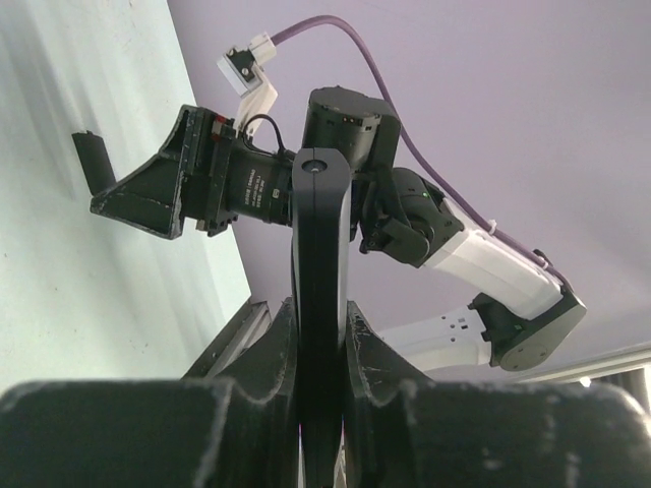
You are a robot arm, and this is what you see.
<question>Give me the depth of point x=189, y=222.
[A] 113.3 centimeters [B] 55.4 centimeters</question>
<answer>[B]</answer>
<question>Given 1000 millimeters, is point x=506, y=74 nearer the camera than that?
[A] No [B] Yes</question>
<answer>[B]</answer>
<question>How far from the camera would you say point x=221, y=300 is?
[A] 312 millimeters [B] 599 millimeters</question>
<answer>[B]</answer>
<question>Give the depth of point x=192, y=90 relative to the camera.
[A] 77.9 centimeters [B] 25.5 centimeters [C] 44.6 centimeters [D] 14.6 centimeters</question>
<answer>[A]</answer>
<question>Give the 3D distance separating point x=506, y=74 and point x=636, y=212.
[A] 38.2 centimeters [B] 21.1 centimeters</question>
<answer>[A]</answer>
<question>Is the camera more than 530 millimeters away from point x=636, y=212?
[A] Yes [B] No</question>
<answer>[A]</answer>
